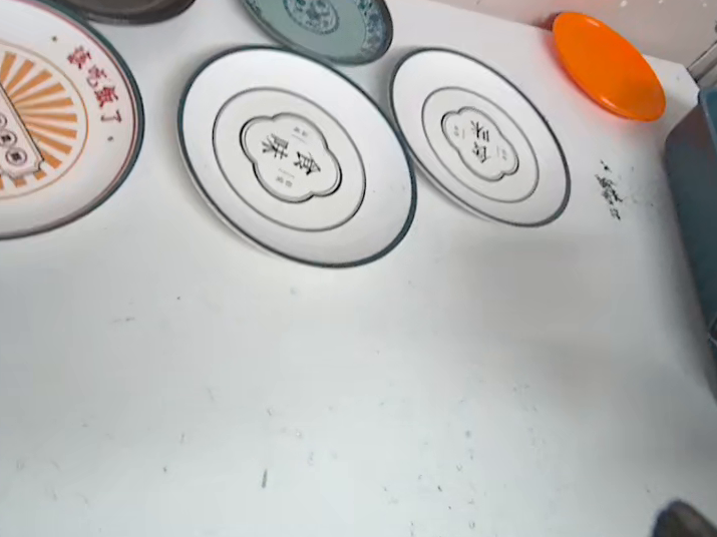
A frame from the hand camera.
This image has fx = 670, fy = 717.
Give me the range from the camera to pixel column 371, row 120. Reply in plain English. Seen from the camera, pixel column 371, row 120 lies at a depth of 20.5 in.
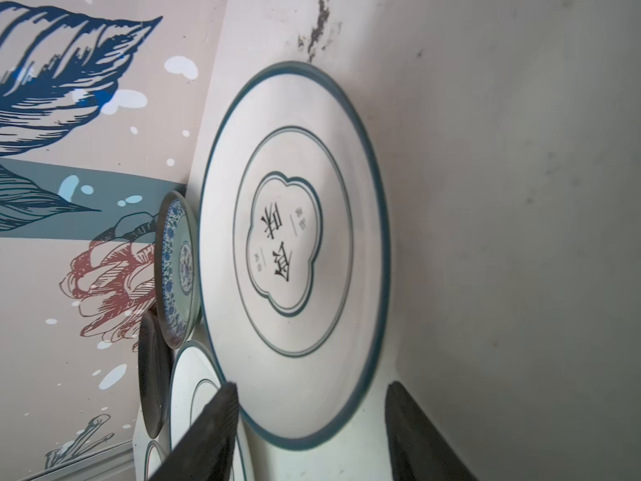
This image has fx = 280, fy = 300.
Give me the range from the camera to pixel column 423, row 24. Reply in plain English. Seen from the camera, pixel column 423, row 24 lies at a depth of 3.9 in.
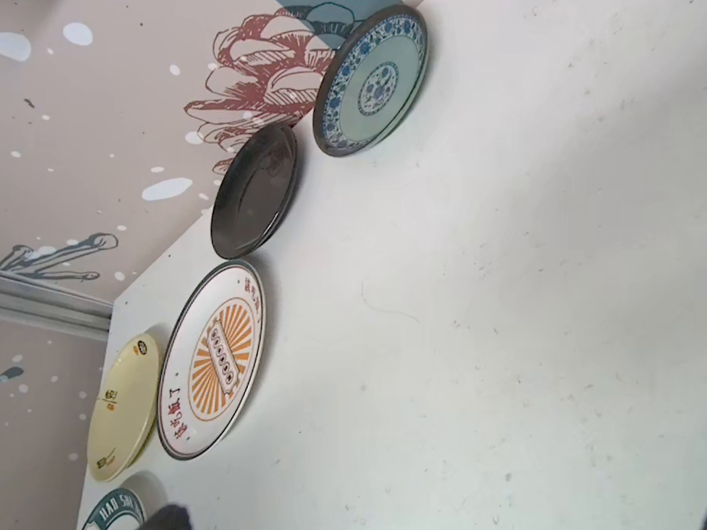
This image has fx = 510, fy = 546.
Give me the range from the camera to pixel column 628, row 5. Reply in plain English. Seen from the camera, pixel column 628, row 5 lies at a depth of 12.1 in.
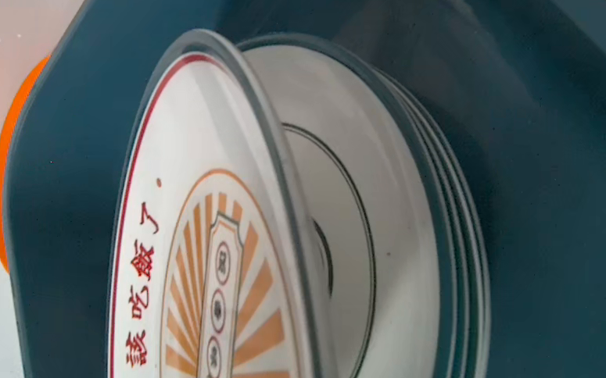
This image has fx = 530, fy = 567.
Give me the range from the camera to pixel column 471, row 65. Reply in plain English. Seen from the camera, pixel column 471, row 65 lies at a depth of 7.5 in.
